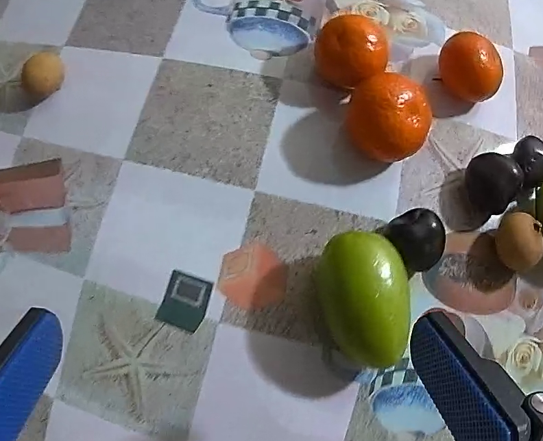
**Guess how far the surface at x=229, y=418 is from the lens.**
6.7 in

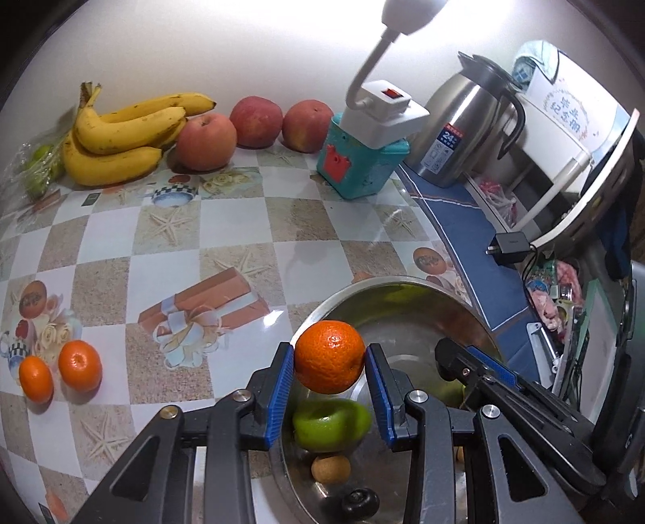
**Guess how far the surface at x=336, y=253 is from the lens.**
9.2 in

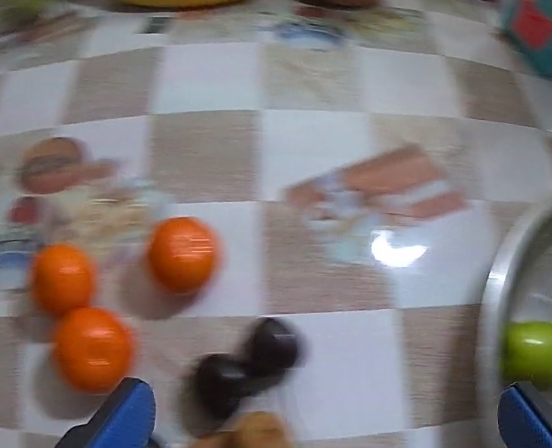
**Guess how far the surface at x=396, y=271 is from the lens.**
8.2 in

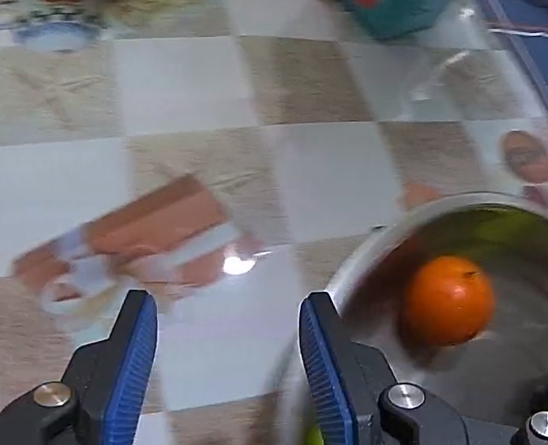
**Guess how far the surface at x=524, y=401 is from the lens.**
8.6 in

